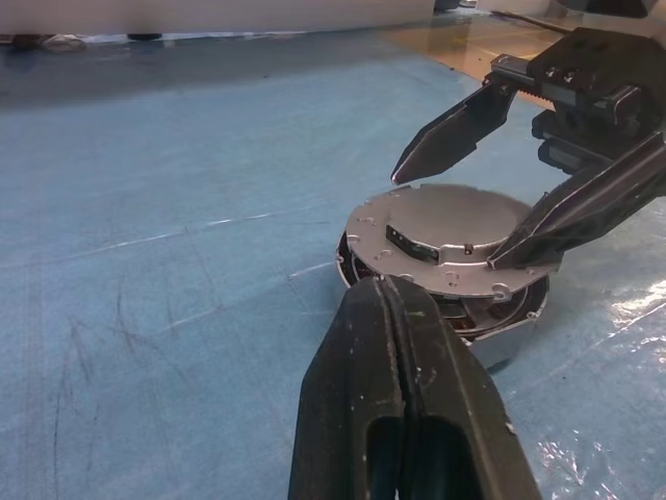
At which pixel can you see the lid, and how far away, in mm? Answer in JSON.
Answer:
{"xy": [449, 224], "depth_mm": 177}

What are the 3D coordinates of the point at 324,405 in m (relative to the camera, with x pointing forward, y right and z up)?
(0.063, -0.002, -0.024)

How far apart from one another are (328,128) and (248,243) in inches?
6.87

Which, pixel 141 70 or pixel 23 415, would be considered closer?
pixel 23 415

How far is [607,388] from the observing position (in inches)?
7.00

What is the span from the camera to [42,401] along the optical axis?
6.34 inches

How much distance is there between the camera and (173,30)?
581 mm

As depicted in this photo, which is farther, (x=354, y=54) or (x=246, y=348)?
(x=354, y=54)

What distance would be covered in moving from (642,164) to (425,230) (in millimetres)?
80

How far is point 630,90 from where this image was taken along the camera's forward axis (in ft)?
0.495

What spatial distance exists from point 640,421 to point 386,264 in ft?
0.403

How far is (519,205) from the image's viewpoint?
18.8cm

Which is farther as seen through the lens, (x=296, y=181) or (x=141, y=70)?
(x=141, y=70)

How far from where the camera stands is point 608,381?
180 millimetres

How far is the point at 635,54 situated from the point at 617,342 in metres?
0.129

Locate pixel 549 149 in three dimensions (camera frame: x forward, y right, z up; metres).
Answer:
(0.195, 0.102, 0.049)

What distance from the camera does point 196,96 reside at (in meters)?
0.423

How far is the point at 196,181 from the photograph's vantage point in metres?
0.296
